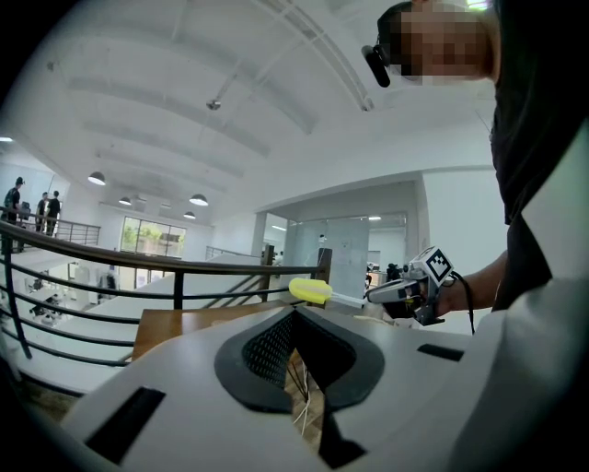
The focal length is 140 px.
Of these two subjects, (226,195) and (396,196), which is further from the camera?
(226,195)

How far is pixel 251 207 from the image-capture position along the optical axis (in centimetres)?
370.2

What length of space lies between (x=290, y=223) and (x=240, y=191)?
2.140 metres

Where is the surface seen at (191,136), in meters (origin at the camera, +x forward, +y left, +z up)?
(2.759, 2.757, 2.719)

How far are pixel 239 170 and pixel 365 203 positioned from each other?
4.186 m

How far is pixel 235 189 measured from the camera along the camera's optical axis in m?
4.935

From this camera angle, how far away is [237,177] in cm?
456.1

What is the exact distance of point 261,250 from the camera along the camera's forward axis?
163.32 inches

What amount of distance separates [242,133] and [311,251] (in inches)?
162.06

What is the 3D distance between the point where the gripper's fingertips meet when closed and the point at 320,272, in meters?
1.868

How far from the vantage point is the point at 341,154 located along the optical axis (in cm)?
193.4

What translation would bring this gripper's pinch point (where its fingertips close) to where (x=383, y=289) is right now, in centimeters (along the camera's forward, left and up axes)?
(13.7, -17.7, -5.4)

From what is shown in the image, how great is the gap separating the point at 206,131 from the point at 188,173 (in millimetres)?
2448

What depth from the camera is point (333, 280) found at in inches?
158.91

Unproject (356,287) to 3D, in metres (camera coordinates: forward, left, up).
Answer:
(3.516, -1.736, -1.383)

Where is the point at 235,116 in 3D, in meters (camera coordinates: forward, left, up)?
(2.410, 1.324, 2.728)

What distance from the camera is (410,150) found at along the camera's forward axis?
1.223 meters

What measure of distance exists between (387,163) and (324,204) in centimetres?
298.3

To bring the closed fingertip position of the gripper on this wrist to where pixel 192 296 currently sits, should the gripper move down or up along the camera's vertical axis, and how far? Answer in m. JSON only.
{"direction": "down", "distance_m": 0.363}

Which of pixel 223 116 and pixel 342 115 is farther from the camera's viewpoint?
pixel 223 116

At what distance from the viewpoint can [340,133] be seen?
2.017m

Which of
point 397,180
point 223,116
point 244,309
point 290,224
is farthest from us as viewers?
point 290,224

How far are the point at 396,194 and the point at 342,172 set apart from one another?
7.063 feet

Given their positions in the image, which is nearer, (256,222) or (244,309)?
(244,309)

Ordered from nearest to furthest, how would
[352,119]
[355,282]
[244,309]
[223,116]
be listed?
[244,309] → [352,119] → [223,116] → [355,282]

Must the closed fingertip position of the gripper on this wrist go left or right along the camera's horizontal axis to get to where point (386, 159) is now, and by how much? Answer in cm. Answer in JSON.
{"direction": "right", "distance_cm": 117.2}

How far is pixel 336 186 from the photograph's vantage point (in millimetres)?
1966
